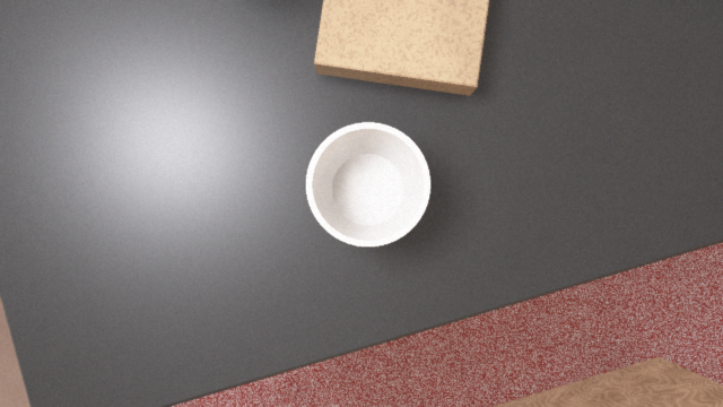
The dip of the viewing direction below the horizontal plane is 88 deg.
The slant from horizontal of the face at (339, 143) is 80 deg.
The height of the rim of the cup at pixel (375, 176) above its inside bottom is 40 millimetres.
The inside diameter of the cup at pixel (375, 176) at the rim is 54 millimetres.
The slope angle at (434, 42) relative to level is 0 deg.
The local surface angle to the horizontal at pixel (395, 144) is 80 deg.
